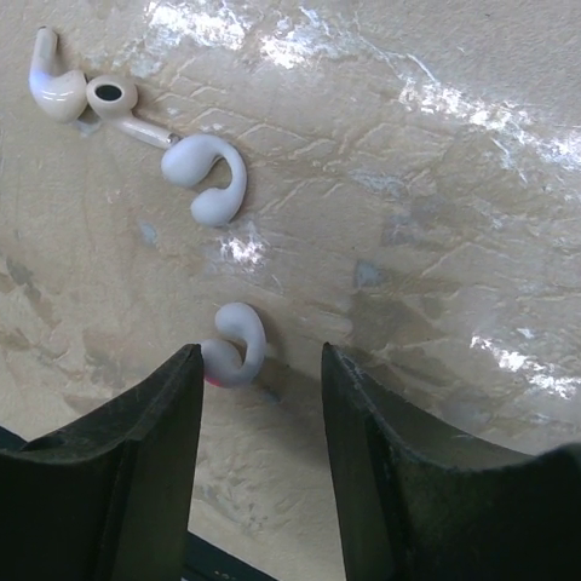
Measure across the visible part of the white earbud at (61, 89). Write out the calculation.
True span ~ 2.6 cm
Opposite edges: (34, 50), (79, 115)
Apparent span = sqrt((79 - 34)**2 + (115 - 50)**2) = 79 px
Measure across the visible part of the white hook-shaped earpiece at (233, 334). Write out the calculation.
True span ~ 2.8 cm
Opposite edges: (233, 303), (233, 386)
Apparent span = 386 - 303 = 83 px
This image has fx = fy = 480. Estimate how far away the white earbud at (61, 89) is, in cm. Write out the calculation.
Distance from the camera = focal length * true span / apparent span = 480 * 2.6 / 79 = 15.8 cm
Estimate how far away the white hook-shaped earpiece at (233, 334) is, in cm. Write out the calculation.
Distance from the camera = focal length * true span / apparent span = 480 * 2.8 / 83 = 16.2 cm
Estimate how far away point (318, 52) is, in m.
0.13
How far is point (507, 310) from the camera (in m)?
0.13
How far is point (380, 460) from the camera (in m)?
0.07
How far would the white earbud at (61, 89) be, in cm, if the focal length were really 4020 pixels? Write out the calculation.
Distance from the camera = focal length * true span / apparent span = 4020 * 2.6 / 79 = 132.3 cm
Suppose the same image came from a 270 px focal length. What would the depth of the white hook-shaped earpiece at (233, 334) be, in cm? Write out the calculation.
Distance from the camera = focal length * true span / apparent span = 270 * 2.8 / 83 = 9.1 cm
